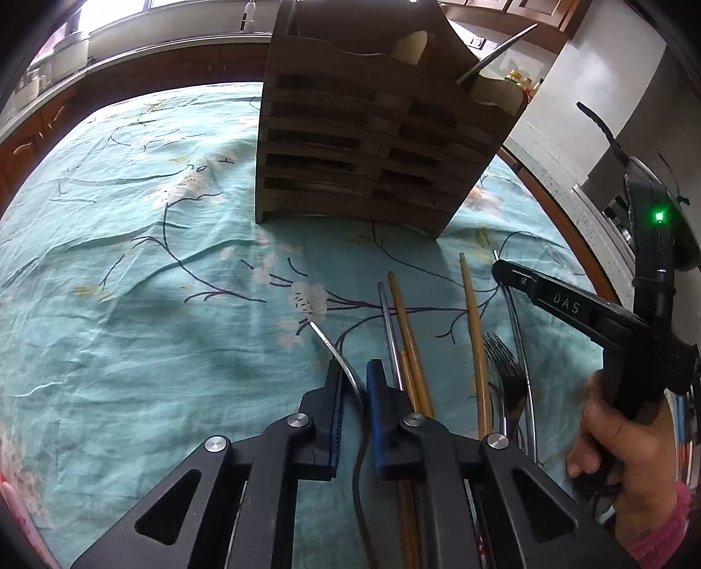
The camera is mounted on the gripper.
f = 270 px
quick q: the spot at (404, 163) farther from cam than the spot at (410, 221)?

no

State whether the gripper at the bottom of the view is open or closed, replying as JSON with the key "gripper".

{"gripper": "closed"}

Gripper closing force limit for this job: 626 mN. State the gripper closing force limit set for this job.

626 mN

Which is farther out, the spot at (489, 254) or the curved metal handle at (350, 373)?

The spot at (489, 254) is farther.

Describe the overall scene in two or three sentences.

A table in a kitchen is covered with a blue-green cloth printed with branches and flowers. Wooden sticks, a fork and other thin metal utensils are in front of a dark slatted wooden holder. A dark two-jawed gripper reaches in from the bottom, and a hand holds a black device on the right.

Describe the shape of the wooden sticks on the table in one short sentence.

They are long, thin and straight.

